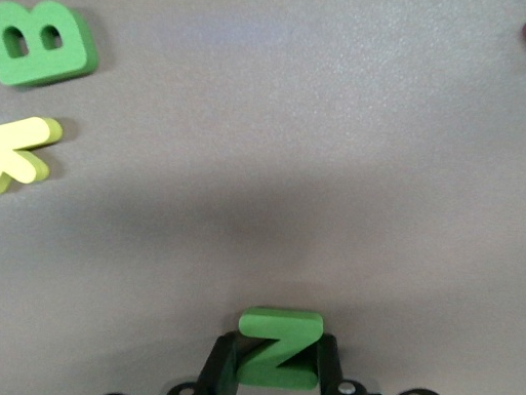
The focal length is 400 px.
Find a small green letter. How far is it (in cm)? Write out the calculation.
Pixel: (44, 45)
Edges: (37, 4), (41, 83)
Apparent span = sqrt((41 - 37)^2 + (83 - 4)^2) = 79 px
Real span ≈ 2.4 cm
Depth = focal length * real span / apparent span = 400 * 2.4 / 79 = 12.2 cm
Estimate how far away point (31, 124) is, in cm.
13.3
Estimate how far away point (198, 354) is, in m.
0.158
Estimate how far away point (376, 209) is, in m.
0.146
